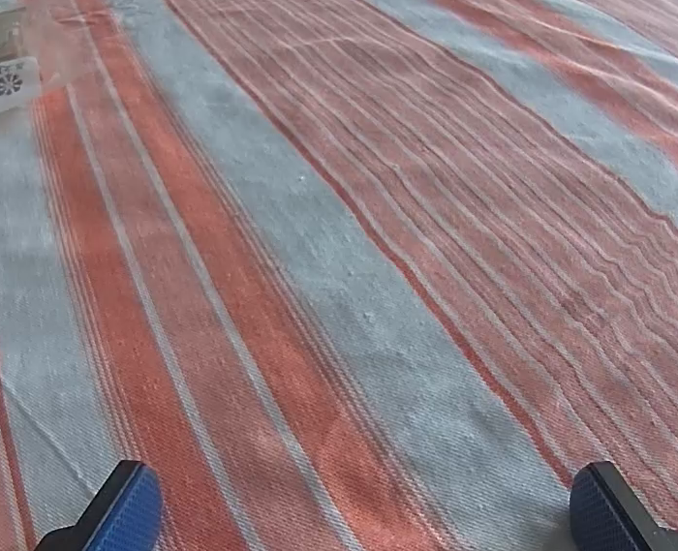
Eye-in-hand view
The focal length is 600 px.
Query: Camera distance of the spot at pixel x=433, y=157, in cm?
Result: around 18.6 cm
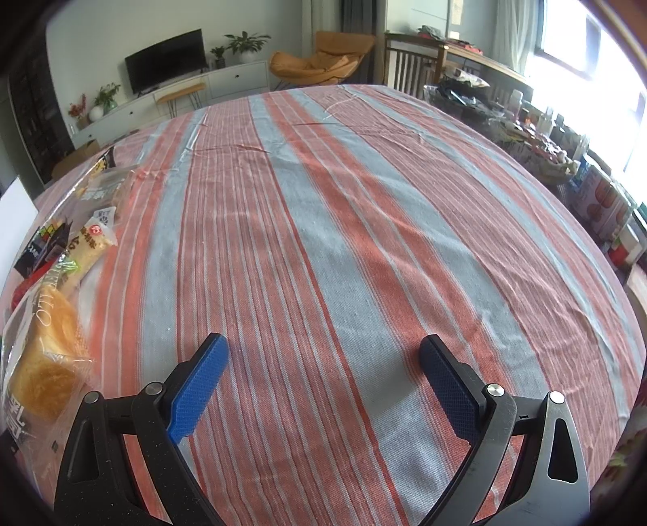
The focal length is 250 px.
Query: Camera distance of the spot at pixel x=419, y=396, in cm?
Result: around 9.5 cm
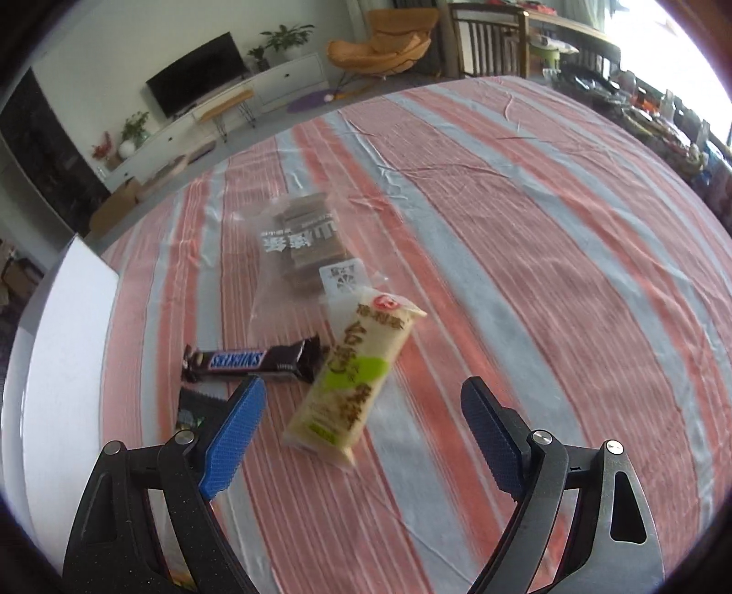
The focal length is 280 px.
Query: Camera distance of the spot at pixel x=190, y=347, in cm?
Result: around 18.7 cm
